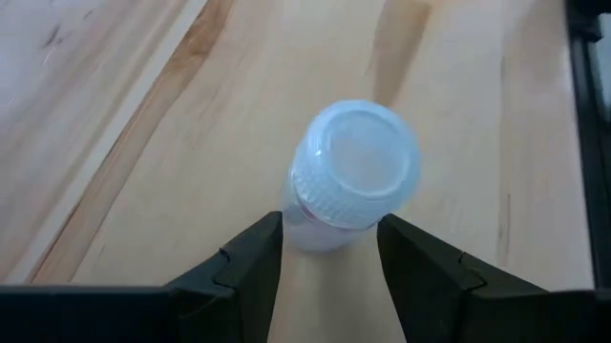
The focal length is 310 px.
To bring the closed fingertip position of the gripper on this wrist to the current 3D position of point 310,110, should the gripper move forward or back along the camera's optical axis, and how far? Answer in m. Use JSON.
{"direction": "forward", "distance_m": 0.041}

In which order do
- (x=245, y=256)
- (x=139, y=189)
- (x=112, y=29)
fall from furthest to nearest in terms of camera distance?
(x=112, y=29)
(x=139, y=189)
(x=245, y=256)

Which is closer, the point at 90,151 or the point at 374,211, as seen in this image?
the point at 374,211

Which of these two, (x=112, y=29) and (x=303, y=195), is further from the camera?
(x=112, y=29)

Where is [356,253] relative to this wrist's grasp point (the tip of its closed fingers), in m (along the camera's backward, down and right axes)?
(-0.021, 0.015, 0.010)

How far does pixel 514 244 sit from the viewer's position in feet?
0.482

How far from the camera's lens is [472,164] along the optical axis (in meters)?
0.159

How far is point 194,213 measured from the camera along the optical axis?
0.403 feet

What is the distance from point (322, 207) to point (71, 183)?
0.333 feet

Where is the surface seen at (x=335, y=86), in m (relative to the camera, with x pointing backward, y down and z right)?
(-0.160, -0.045, 0.014)

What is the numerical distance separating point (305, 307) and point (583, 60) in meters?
0.243

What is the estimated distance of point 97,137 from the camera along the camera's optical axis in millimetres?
126

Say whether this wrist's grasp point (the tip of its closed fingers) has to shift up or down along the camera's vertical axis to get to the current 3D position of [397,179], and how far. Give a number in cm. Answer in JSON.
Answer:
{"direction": "up", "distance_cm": 1.8}

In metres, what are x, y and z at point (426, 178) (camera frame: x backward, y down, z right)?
(-0.150, 0.002, 0.058)

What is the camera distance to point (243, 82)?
0.490ft

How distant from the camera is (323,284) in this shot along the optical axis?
0.123 metres

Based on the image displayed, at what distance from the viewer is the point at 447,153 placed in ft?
0.519

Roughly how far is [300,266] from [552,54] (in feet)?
0.718

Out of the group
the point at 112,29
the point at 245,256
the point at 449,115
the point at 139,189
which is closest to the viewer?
the point at 245,256

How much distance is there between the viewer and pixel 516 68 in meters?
0.193

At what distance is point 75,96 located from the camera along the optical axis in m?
0.130

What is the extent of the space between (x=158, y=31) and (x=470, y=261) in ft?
0.534

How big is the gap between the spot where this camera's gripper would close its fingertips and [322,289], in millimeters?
30

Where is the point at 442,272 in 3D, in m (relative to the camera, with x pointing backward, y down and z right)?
(-0.066, 0.021, 0.029)

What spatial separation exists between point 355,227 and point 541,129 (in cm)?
15.8

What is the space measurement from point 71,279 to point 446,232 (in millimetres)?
151

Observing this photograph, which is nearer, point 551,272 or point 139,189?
point 139,189
